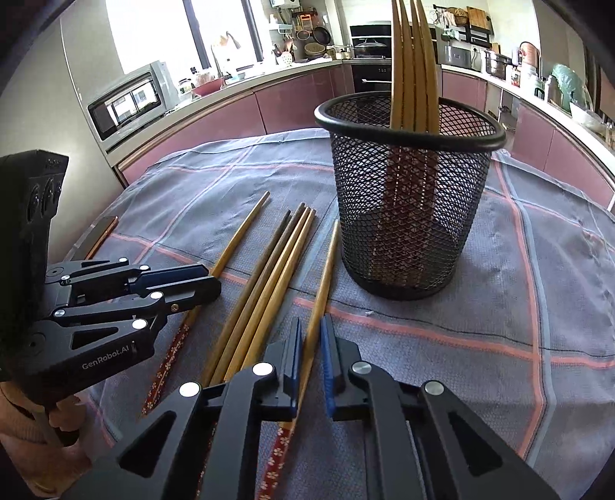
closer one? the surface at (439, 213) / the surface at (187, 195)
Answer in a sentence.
Between the surface at (187, 195) and the surface at (439, 213), the nearer to the camera turns out to be the surface at (439, 213).
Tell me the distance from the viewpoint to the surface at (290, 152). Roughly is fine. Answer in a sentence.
Relative to the camera, the surface at (290, 152) sits at a depth of 27 cm.
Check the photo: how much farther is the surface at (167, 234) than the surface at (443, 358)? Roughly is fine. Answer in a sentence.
Subtracting the depth of the surface at (443, 358) from that of the surface at (167, 234) gives 12 cm.
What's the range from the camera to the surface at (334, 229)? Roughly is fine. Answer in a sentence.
The surface at (334, 229) has a depth from the camera of 17 cm.
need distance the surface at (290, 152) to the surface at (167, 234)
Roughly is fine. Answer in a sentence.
The Euclidean distance from the surface at (290, 152) to the surface at (167, 234) measures 18 cm.
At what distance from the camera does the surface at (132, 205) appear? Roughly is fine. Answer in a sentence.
Relative to the camera, the surface at (132, 205) sits at a depth of 30 cm.
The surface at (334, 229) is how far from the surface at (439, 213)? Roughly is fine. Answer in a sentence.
The segment joining the surface at (439, 213) and the surface at (334, 229) has a length of 10 cm.
